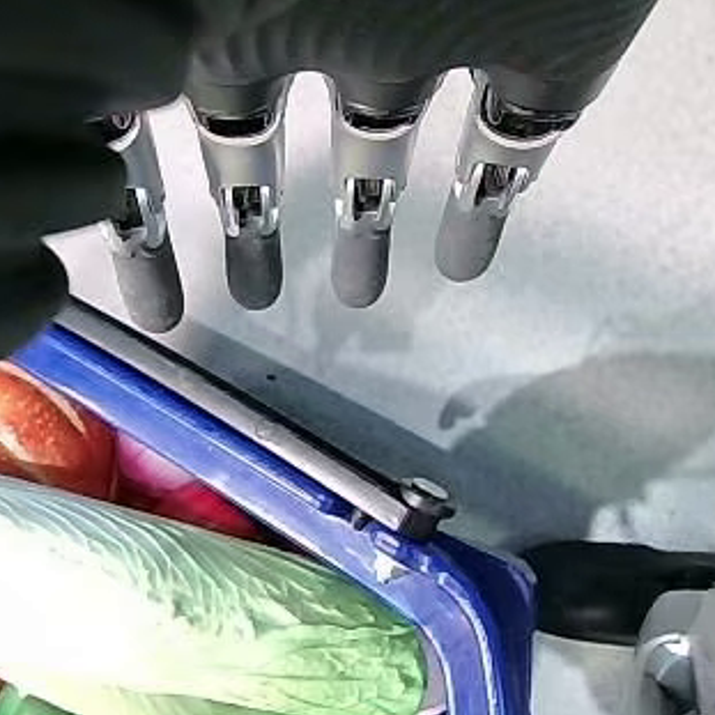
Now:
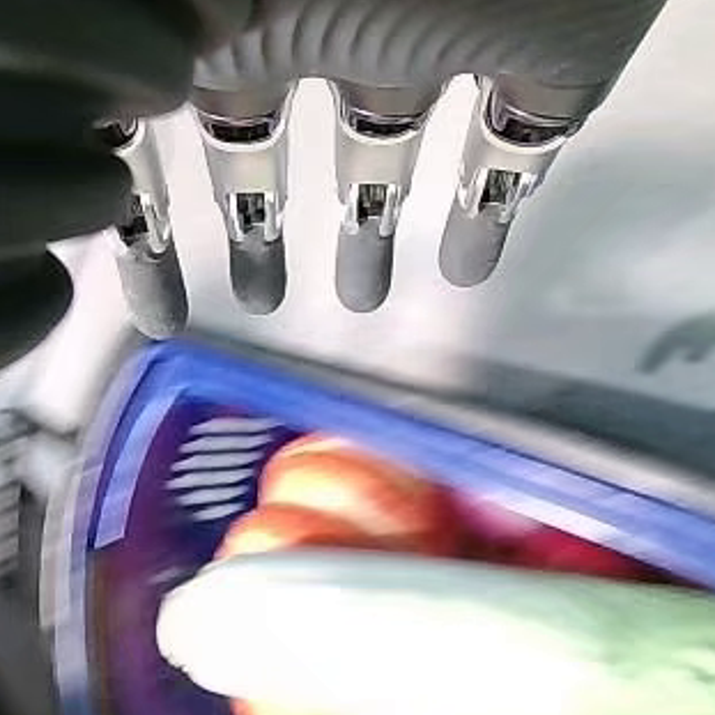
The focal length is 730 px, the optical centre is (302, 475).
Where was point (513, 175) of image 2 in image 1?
on the gripper
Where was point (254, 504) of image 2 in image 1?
out of view
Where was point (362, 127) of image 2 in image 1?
on the gripper
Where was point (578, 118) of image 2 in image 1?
on the gripper
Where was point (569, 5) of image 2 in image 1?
on the gripper
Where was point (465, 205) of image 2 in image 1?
on the gripper
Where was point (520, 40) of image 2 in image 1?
on the gripper
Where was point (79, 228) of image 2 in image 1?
on the gripper
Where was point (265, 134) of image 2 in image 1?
on the gripper
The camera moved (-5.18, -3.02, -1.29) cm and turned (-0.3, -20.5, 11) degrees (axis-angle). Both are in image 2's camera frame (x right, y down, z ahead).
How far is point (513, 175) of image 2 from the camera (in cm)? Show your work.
In image 1: it moves with the camera, so can't triangulate
Depth by eye ≈ 14.9 cm
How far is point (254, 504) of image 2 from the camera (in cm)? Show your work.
In image 1: out of view, so can't triangulate
Depth by eye ≈ 53.1 cm
